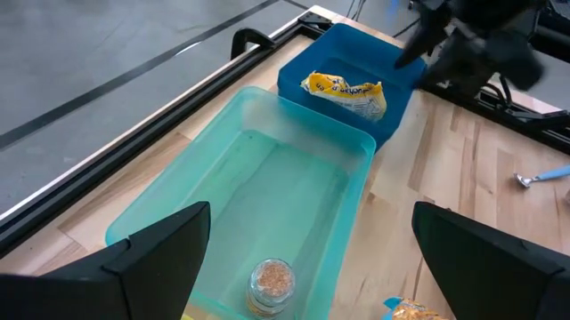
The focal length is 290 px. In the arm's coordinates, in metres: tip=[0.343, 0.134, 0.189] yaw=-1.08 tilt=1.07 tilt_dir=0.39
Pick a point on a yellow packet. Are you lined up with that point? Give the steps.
Yellow packet: at (347, 92)
Spot straight below the gripper: below the picture
Gap right in the picture ≈ 0.091 m
Gap up in the picture ≈ 0.260 m
Picture right, in the arm's axes = (cos(yaw), sin(yaw)) = (cos(-1.08), sin(-1.08)) = (0.471, -0.882)
Picture up, in the arm's axes = (-sin(yaw), cos(yaw)) = (0.882, 0.471)
Move = gap right × picture right + gap up × picture up = 0.091 × (0.471, -0.882) + 0.260 × (0.882, 0.471) = (0.272, 0.042) m
Target = tip + move = (0.343, 0.134) + (0.272, 0.042) = (0.615, 0.176) m
Length of the move = √(0.272² + 0.042²) = 0.275 m
Lined up (within 0.02 m)? 0.275 ≥ 0.02, so no
